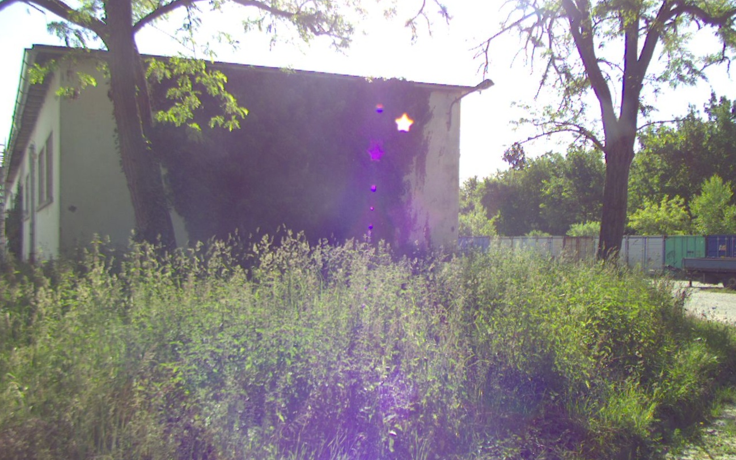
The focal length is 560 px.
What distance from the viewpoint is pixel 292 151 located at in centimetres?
1275

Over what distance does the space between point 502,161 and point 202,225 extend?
23.2 feet

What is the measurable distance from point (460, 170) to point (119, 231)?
906 cm

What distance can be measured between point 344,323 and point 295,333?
515 mm

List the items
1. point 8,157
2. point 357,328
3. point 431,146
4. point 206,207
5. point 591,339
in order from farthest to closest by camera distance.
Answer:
1. point 8,157
2. point 431,146
3. point 206,207
4. point 591,339
5. point 357,328

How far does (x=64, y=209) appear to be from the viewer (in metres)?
10.2

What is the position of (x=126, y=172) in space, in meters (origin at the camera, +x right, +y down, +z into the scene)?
(-3.46, -0.78, 8.09)

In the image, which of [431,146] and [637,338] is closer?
[637,338]

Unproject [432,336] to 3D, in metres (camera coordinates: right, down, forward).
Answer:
(0.61, 0.97, 5.29)

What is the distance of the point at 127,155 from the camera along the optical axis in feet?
26.4

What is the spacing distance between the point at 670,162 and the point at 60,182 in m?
55.3

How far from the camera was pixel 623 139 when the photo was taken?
38.7 ft

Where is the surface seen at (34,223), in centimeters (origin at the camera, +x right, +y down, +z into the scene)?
(-890, -17, 1499)

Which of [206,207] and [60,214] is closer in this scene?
[60,214]

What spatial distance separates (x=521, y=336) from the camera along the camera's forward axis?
485cm

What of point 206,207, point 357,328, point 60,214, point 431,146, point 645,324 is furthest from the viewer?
point 431,146

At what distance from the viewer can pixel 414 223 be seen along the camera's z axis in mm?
14835

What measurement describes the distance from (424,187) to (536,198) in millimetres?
58325

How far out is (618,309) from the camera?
21.3 feet

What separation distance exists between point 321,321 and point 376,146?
32.3 feet

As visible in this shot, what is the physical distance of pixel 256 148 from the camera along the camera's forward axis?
12190 mm

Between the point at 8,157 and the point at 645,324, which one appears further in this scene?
the point at 8,157

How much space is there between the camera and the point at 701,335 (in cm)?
738
